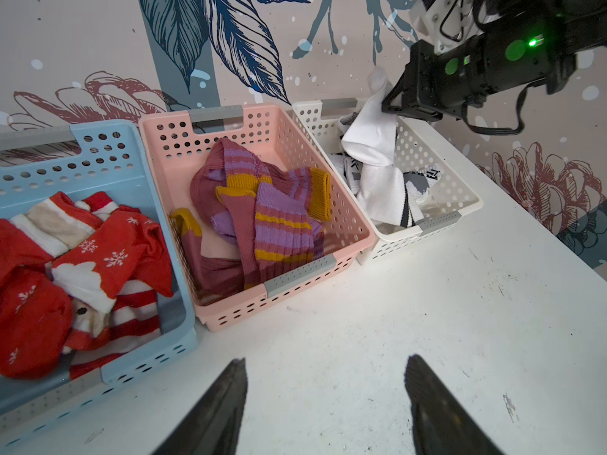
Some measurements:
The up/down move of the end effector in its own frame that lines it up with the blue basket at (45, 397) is 0.08 m down.
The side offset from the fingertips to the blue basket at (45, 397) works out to 0.18 m left.
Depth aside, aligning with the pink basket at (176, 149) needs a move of 0.23 m left and 0.00 m up.
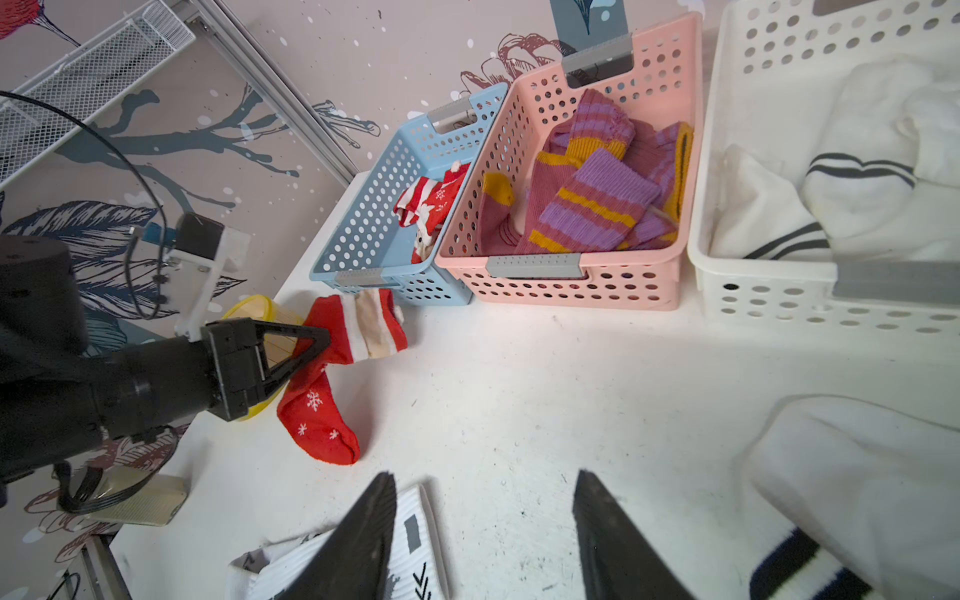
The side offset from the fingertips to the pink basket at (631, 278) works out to 0.11 m right.
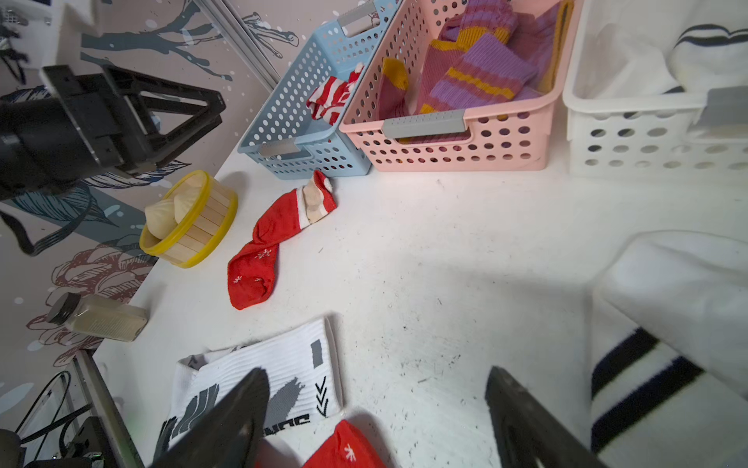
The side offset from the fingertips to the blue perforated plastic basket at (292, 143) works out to 0.10 m left.
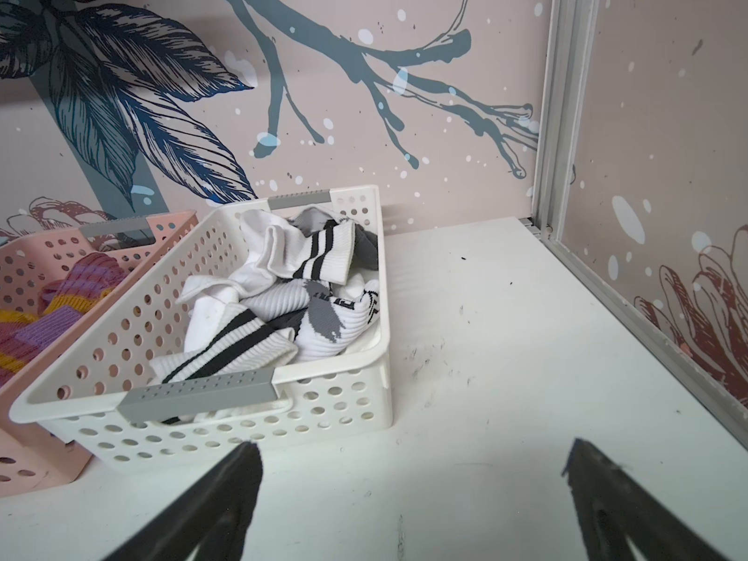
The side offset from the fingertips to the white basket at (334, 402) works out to 0.05 m left.
